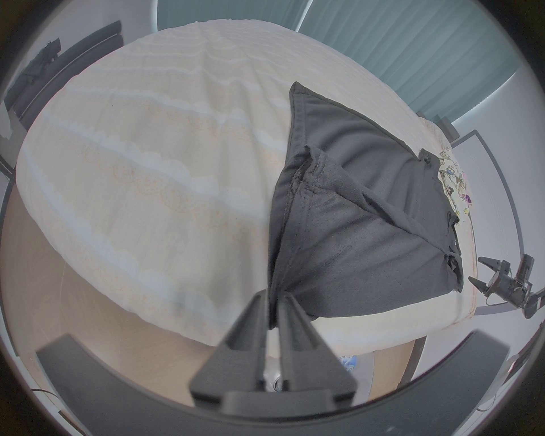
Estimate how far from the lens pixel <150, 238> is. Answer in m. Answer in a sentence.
Along the camera's viewing axis, pixel <150, 238> is 0.08 m out.
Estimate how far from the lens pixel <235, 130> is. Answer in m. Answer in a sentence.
Along the camera's viewing axis, pixel <235, 130> is 0.12 m out.
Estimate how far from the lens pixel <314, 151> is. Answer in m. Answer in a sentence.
Along the camera's viewing axis, pixel <314, 151> is 0.11 m out.
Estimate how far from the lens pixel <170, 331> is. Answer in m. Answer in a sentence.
Along the camera's viewing axis, pixel <170, 331> is 0.08 m out.
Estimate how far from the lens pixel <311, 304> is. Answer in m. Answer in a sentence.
Along the camera's viewing axis, pixel <311, 304> is 0.10 m out.
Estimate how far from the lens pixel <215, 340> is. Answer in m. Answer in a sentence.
Along the camera's viewing axis, pixel <215, 340> is 0.08 m out.
